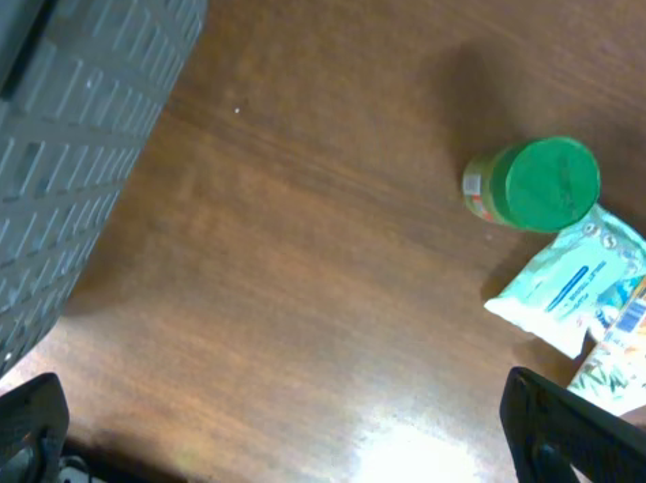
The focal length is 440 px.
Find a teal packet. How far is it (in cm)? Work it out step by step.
Location: (600, 253)
Endpoints: (530, 331), (633, 230)
Apparent size = √((633 - 530)² + (331 - 230)²) = 144 px
Actual size ≈ 11.6 cm
Depth = focal length · actual size / apparent size = 440 · 11.6 / 144 = 35.4 cm
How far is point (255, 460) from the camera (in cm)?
42.2
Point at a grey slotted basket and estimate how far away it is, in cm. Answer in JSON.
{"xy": [21, 170], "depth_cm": 17.4}
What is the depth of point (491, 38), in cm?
36.9
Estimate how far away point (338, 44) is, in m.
0.370
